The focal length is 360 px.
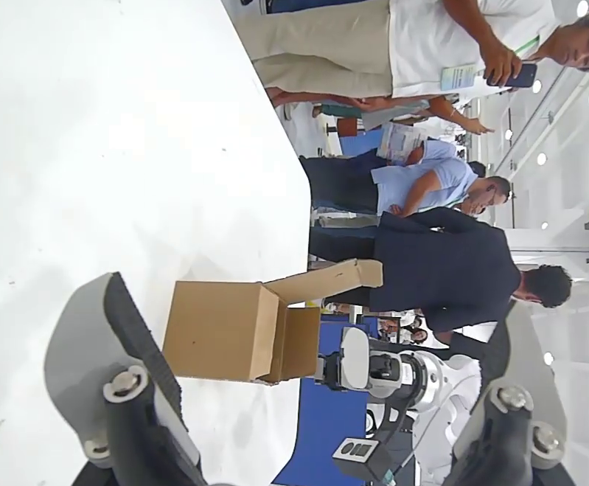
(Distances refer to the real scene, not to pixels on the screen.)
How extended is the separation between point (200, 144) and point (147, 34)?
10.0cm

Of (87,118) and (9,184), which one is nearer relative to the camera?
(9,184)

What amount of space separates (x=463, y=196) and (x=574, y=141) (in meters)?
4.157

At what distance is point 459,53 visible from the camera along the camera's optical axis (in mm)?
1300

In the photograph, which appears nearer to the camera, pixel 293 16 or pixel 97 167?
pixel 97 167

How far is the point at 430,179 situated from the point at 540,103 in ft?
13.057

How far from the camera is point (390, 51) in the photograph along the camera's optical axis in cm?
142.0

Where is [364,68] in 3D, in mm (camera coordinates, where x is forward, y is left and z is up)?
(1540, -295, 729)

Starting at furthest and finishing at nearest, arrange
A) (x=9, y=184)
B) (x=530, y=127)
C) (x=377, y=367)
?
1. (x=530, y=127)
2. (x=377, y=367)
3. (x=9, y=184)

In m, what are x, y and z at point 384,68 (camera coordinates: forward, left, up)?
(1.497, -0.369, 0.713)

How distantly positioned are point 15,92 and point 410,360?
412 mm

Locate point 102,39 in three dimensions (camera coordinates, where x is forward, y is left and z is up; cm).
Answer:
(24.3, 12.2, 13.0)

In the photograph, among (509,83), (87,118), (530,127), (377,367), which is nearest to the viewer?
(87,118)

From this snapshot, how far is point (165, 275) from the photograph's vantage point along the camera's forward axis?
0.301 meters

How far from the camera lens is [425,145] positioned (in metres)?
2.472

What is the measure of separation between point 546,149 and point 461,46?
5.368 m

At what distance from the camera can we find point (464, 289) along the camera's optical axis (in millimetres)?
1410

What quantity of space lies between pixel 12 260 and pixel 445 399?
0.426 m

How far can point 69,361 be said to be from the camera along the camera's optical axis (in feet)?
0.261

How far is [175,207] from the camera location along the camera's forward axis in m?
0.320

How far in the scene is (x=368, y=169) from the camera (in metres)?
2.544

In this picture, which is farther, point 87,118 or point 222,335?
point 222,335

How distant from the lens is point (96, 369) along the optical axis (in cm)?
7.9
